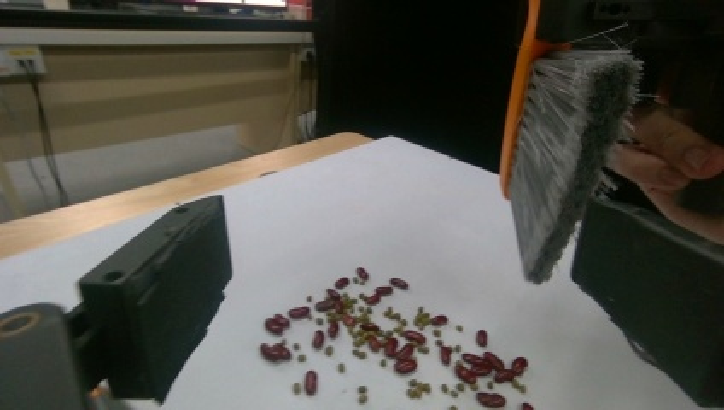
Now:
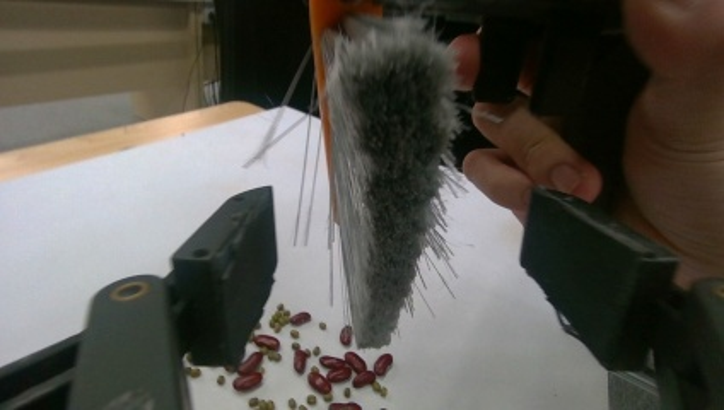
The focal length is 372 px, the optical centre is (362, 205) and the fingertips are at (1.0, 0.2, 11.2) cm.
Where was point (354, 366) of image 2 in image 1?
[493, 364]
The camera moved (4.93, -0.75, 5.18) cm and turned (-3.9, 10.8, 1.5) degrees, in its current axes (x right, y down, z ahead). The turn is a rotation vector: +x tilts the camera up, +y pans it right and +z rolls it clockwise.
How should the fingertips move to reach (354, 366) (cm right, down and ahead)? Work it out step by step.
In image 1: (493, 364)
Lens distortion: small
With the camera's turn undone = (493, 364) rotated by (3.9, -10.8, -1.5) degrees = (419, 326)
Shift in x = 419 - 354 = 65 px
Pixels from centre = 419 - 362 = 57 px
Depth = (focal length * move right - pixels from centre * move ahead) / shift = (372 * 4.93 - 57 * 5.18) / 65 = (1833.96 - 295.26) / 65 = 1538.7 / 65 = 23.7 cm
Right of the camera = (x - centre x) * depth / focal length = (354 - 362) * 23.7 / 372 = -0.5 cm
Down from the camera = (y - centre y) * depth / focal length = (366 - 205) * 23.7 / 372 = 10.3 cm
Offset = (right, down, depth) - fingertips = (-0.5, 10.3, 23.7) - (1.0, 0.2, 11.2) = (-1.5, 10.1, 12.5) cm
Would closing now pinch that exact spot? no
